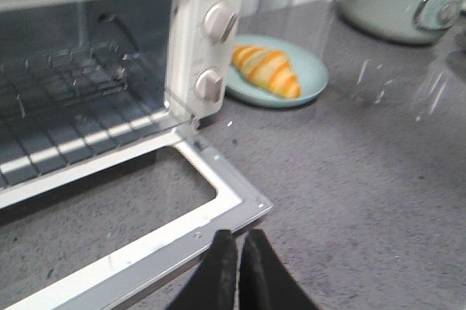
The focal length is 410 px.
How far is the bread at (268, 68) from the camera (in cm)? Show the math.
Actual size ~ 6.5 cm
Endpoints: (260, 87), (276, 50)
Size in the image = sqrt((276 - 260)**2 + (87 - 50)**2) = 40 px
Depth = focal length * actual size / size in the image = 410 * 6.5 / 40 = 66.6 cm
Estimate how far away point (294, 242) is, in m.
0.41
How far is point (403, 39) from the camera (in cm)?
83.2
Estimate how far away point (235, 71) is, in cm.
64.5
